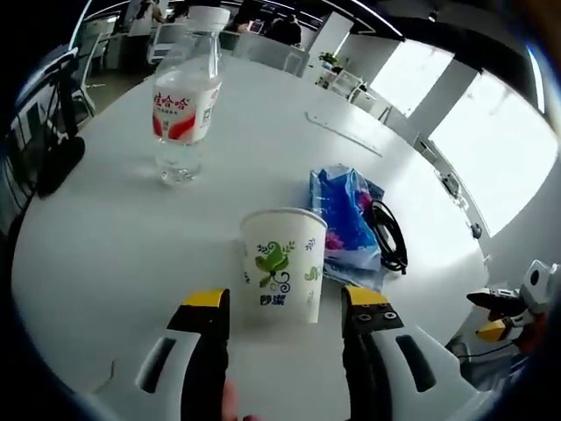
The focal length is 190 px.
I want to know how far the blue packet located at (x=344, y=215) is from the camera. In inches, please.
The blue packet located at (x=344, y=215) sits about 8.0 inches away.

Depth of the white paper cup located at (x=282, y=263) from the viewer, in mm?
Somewhere near 106 millimeters.

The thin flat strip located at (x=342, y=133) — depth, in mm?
The camera is 468 millimeters from the thin flat strip located at (x=342, y=133).

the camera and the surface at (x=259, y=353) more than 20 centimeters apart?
no

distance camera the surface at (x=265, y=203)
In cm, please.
Around 21.1 centimeters.

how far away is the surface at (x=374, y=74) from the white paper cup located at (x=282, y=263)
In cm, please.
Roughly 482.6 centimeters in a straight line.

